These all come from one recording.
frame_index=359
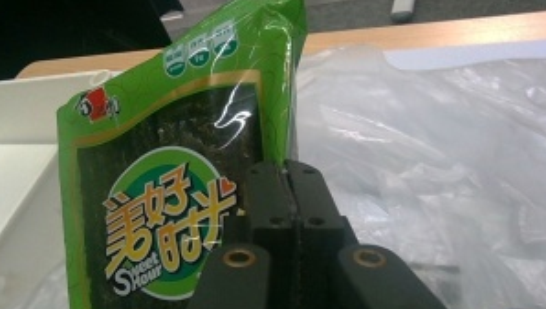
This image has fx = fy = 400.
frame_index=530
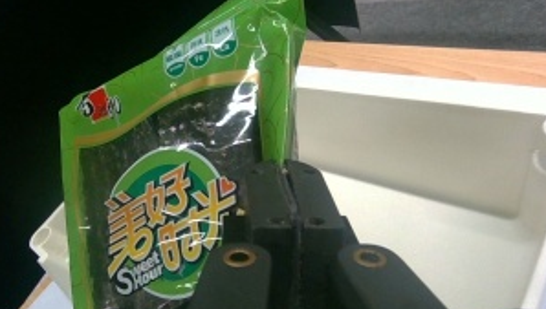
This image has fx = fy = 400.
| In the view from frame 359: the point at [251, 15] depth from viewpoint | 13.4 cm |
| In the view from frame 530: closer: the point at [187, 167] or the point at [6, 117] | The point at [187, 167] |
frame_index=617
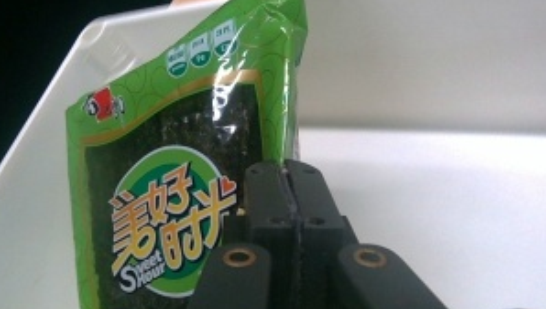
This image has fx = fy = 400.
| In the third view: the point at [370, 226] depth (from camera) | 17.8 cm |
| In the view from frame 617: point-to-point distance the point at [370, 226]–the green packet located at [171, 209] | 9.0 cm |
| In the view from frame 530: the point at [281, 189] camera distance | 9.4 cm |
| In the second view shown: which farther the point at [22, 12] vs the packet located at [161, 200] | The point at [22, 12] |
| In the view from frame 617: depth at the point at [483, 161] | 17.6 cm |
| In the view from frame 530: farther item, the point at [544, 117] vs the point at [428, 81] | The point at [428, 81] |
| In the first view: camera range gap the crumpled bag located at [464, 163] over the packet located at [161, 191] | 8.7 cm |
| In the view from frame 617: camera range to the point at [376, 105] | 19.3 cm |
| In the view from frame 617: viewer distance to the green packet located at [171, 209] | 13.6 cm |
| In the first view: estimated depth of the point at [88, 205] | 15.9 cm |
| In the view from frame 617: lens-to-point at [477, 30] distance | 14.7 cm |
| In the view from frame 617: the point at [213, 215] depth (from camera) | 12.5 cm |
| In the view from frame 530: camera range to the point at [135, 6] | 108.1 cm |
